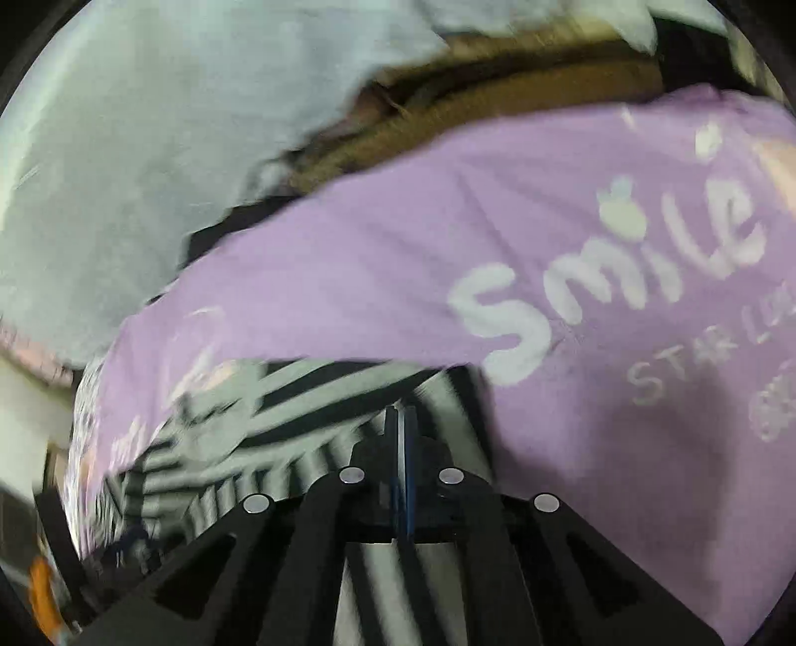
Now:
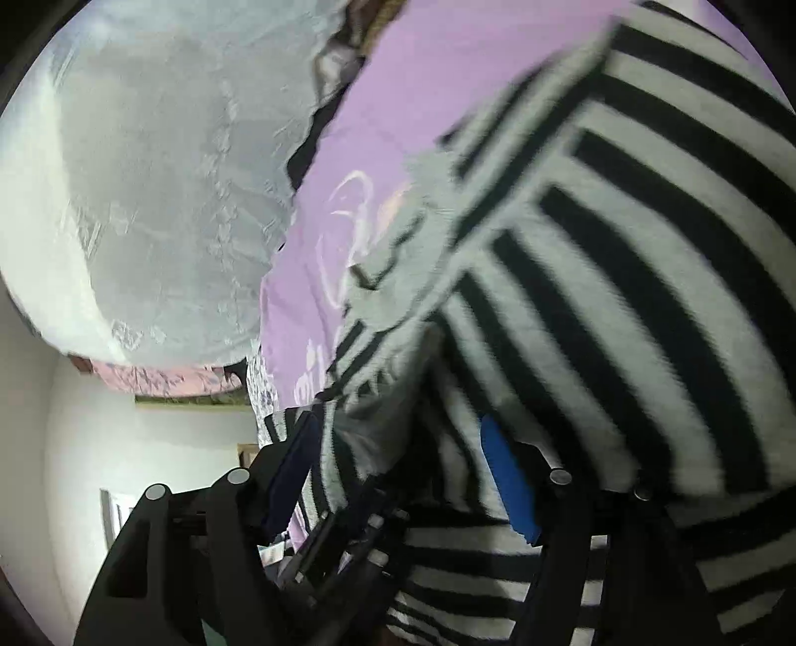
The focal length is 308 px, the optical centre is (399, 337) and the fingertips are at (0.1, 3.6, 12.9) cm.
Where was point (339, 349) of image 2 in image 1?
[152, 448]
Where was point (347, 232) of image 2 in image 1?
[193, 352]
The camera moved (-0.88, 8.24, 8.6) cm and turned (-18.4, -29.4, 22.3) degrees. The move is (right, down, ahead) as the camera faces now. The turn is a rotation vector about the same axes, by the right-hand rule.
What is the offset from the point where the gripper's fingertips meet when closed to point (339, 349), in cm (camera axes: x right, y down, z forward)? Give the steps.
Match in image 1: (152, 448)
Lens distortion: too large to triangulate
Depth by eye ≈ 31.4 cm
Right of the camera ≈ -6.3 cm
Down from the camera ≈ 1.2 cm
From the fingertips = (right, down, depth) − fingertips = (-6.3, 1.2, 31.4) − (0.1, 3.6, 12.9) = (-6.4, -2.4, 18.5) cm
Between the fingers? no
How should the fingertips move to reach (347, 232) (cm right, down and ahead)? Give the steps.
Match in image 1: (193, 352)
Lens distortion: too large to triangulate
Depth by eye ≈ 32.1 cm
Right of the camera ≈ -5.8 cm
Down from the camera ≈ -11.6 cm
From the fingertips = (right, down, depth) − fingertips = (-5.8, -11.6, 32.1) − (0.1, 3.6, 12.9) = (-5.9, -15.2, 19.2) cm
Between the fingers? no
